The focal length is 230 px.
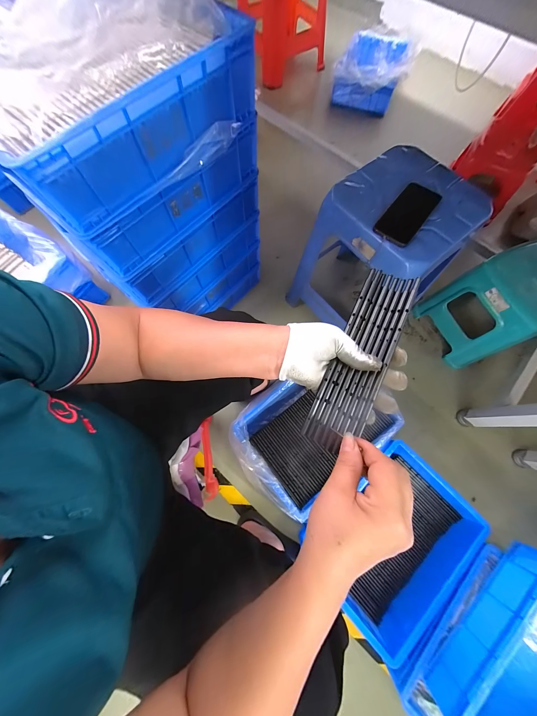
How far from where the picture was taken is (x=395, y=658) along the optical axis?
20.79 inches

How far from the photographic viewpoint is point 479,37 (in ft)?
3.326

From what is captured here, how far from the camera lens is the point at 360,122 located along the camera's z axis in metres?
1.190

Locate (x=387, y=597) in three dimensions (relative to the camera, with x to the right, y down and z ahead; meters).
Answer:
(0.324, 0.651, 0.630)

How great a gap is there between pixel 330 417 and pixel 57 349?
0.272 metres

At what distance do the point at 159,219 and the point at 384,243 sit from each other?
17.29 inches

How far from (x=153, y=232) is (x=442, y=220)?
1.906 ft

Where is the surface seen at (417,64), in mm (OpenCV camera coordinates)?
(649, -1279, 1013)

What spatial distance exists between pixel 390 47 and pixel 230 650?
6.611 ft

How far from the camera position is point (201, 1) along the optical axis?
1.090ft

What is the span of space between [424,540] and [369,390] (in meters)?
0.712

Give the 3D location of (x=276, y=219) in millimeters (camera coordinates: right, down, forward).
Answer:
(34, -601, 1010)

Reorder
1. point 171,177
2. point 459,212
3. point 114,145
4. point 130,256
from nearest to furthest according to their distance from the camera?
point 114,145 < point 171,177 < point 130,256 < point 459,212

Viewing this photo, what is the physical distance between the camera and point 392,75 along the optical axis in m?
1.021

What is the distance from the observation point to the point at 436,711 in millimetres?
521

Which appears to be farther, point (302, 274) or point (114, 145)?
point (302, 274)

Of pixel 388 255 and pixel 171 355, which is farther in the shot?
pixel 388 255

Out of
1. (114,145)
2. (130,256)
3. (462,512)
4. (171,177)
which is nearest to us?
(114,145)

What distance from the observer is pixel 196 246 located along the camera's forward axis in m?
0.550

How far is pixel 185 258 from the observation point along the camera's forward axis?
1.803 feet

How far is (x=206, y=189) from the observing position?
46.8 centimetres

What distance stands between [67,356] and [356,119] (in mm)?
1676

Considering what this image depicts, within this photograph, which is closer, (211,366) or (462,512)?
(211,366)
